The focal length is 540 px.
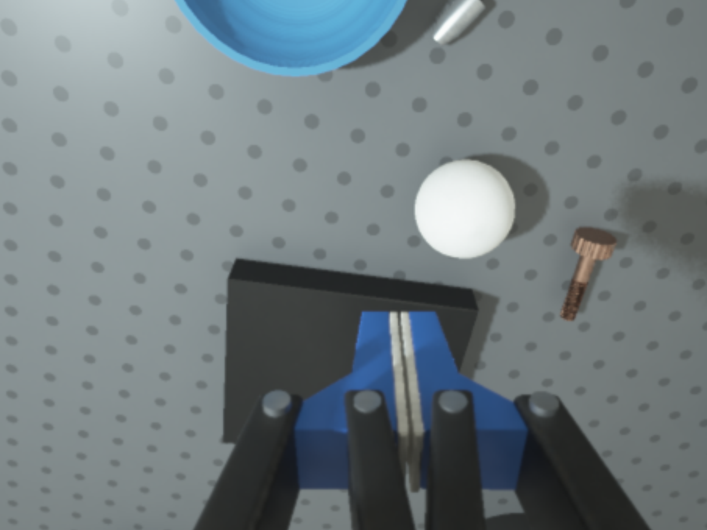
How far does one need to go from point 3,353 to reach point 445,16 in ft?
0.968

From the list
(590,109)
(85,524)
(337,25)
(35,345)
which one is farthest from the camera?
(85,524)

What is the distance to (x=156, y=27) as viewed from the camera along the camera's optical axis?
0.723 ft

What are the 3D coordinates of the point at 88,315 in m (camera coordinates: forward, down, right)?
(0.296, 0.027, -0.144)

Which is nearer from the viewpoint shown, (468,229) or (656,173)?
(468,229)

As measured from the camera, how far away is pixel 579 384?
0.315 metres

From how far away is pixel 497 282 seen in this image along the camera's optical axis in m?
0.281

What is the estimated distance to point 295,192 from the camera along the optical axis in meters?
0.257

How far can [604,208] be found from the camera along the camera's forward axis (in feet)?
0.846

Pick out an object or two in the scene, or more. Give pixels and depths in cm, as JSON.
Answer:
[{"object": "bolt", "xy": [590, 250], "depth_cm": 24.9}, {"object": "box", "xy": [316, 328], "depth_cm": 27.1}, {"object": "plug", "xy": [467, 7], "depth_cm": 20.5}, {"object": "ball", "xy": [464, 209], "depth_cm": 21.5}]

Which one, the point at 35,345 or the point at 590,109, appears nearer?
the point at 590,109

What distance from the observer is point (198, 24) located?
0.636 feet

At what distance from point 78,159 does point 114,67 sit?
0.159 ft

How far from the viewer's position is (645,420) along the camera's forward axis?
32.9 cm

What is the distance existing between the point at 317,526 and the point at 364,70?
31.4 cm

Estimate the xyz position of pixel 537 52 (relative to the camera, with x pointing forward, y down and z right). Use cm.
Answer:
(22.2, -8.9, 7.7)

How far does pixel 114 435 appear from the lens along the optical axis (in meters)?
0.344

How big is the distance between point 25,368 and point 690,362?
15.03 inches
